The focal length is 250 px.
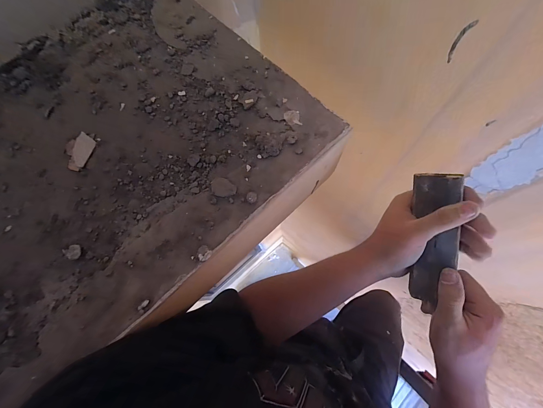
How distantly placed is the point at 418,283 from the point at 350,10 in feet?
1.123

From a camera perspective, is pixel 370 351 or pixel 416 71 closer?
pixel 416 71

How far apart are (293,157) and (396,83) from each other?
213 millimetres

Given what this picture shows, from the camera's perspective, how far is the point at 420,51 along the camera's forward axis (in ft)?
0.946

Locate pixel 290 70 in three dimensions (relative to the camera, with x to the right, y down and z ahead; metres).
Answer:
(0.037, -0.258, 0.484)

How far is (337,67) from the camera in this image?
1.295ft

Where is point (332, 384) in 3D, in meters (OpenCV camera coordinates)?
(0.080, 0.237, 0.330)

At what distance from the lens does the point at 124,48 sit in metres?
0.297

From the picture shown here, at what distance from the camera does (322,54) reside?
0.401 metres

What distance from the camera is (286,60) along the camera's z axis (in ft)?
1.558

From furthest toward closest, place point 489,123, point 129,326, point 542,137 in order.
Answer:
1. point 489,123
2. point 542,137
3. point 129,326

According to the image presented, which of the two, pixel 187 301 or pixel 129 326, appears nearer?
pixel 129 326

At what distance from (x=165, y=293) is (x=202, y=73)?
0.230 m

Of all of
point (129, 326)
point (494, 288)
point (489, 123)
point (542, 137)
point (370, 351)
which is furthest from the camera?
point (370, 351)

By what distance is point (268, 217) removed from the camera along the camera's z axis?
0.828ft

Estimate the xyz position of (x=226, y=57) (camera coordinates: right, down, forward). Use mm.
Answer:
(-51, -166, 284)

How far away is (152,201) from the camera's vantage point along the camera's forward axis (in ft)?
0.758

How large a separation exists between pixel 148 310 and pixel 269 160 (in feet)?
0.538

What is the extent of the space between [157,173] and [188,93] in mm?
97

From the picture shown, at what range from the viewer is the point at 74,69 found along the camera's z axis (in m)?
0.288

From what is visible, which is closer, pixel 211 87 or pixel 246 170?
pixel 246 170

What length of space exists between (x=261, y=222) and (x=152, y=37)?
260 mm

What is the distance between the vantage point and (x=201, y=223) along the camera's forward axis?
222 mm
